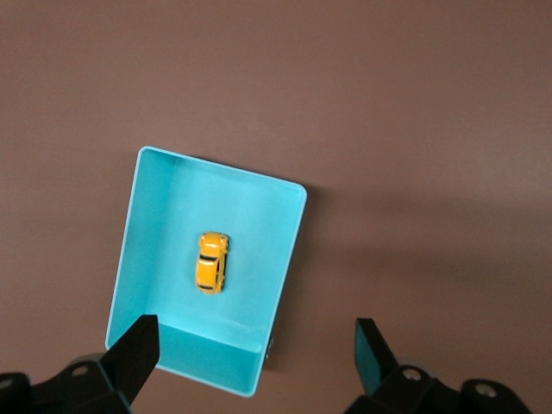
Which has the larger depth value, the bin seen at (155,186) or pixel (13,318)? pixel (13,318)
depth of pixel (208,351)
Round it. 0.56 m
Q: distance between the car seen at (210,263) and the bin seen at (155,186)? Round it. 0.15 m
